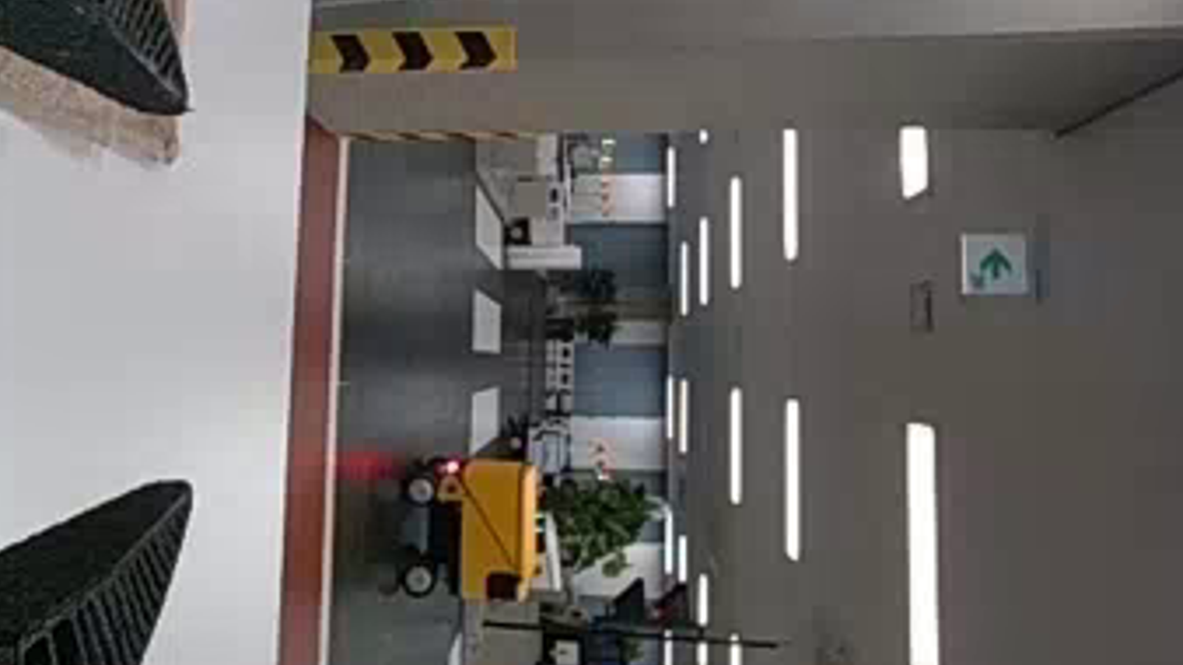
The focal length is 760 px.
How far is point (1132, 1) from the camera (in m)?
1.950
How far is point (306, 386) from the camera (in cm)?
292.7
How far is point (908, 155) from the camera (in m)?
3.983
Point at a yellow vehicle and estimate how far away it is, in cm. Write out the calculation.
Location: (477, 495)
Opposite edges: (470, 460), (470, 596)
Apparent span = 596 - 460 = 136 px
True span ≈ 74.1 cm
Depth = focal length × true span / apparent span = 760 × 74.1 / 136 = 414.1 cm
